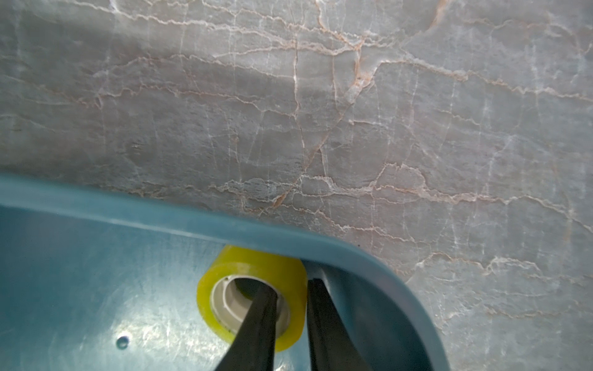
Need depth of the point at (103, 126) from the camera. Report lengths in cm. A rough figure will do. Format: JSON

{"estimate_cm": 11}

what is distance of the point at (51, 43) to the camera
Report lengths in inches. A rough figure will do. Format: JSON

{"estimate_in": 4}

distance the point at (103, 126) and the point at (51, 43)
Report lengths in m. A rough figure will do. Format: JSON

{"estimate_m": 0.04}

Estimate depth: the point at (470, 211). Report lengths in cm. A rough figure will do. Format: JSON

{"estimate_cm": 13}

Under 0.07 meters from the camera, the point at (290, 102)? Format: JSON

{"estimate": false}

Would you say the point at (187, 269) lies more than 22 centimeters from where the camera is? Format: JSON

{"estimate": false}

